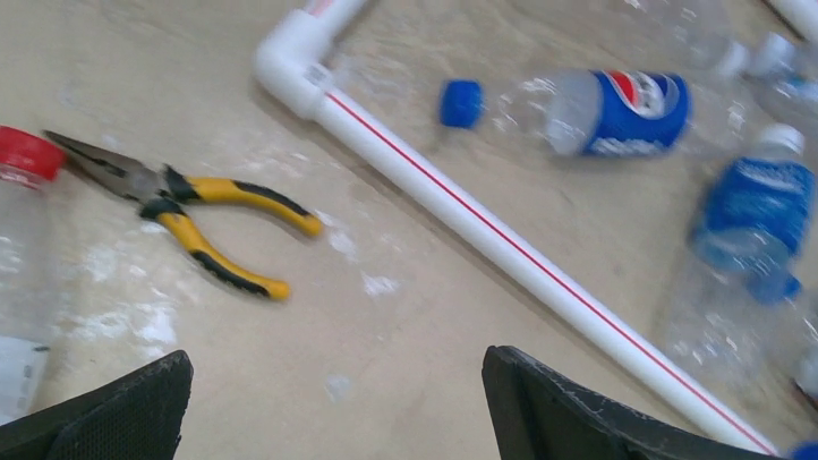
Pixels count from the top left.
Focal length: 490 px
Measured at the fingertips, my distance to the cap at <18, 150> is 20.4 centimeters.
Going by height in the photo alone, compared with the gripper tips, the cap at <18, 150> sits higher.
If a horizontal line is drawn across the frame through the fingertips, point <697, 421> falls below it.
